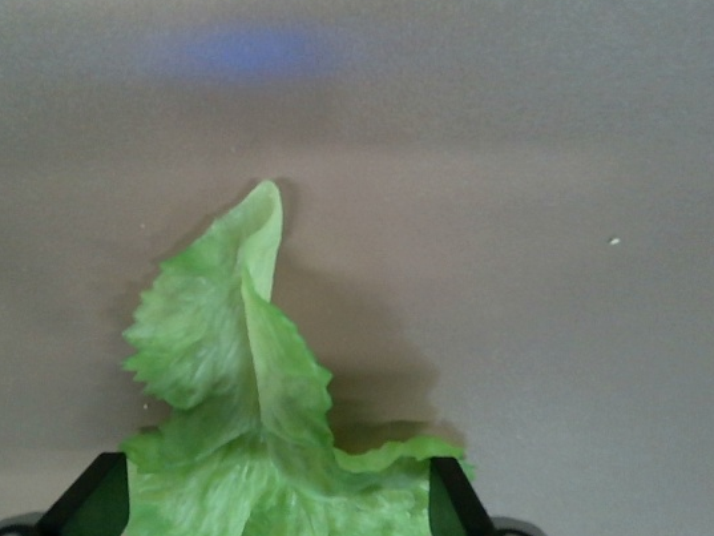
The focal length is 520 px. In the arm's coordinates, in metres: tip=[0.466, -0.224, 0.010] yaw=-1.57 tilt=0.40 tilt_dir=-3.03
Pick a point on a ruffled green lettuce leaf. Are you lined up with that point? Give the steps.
Ruffled green lettuce leaf: pixel (245, 458)
Spot straight below the gripper: (283, 467)
Gap right in the picture ~ -0.012 m
Gap up in the picture ~ 0.004 m
Picture right, in the arm's axes = (cos(yaw), sin(yaw)) = (cos(-1.57), sin(-1.57)) = (0.001, -1.000)
Picture up, in the arm's axes = (-sin(yaw), cos(yaw)) = (1.000, 0.001)
Move = gap right * picture right + gap up * picture up = -0.012 * (0.001, -1.000) + 0.004 * (1.000, 0.001) = (0.004, 0.012) m
New position = tip + move = (0.466, -0.224) + (0.004, 0.012) = (0.470, -0.212) m
Length of the move = sqrt(0.004**2 + 0.012**2) = 0.013 m
Lined up (within 0.02 m)? 0.013 < 0.02, so yes
